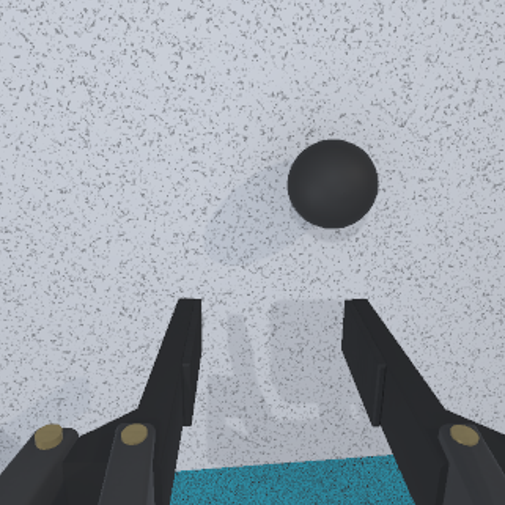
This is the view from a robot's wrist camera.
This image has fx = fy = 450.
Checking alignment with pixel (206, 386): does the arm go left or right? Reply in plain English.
Left.
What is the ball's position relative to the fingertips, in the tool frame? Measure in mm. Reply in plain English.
27 millimeters to the right, 35 millimeters up and 46 millimeters forward to reach the ball.
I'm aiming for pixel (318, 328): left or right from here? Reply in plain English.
I'd say right.
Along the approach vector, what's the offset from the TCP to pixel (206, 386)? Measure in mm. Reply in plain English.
83 millimeters ahead.
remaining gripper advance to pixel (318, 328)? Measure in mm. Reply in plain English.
I'd say 86 millimeters.
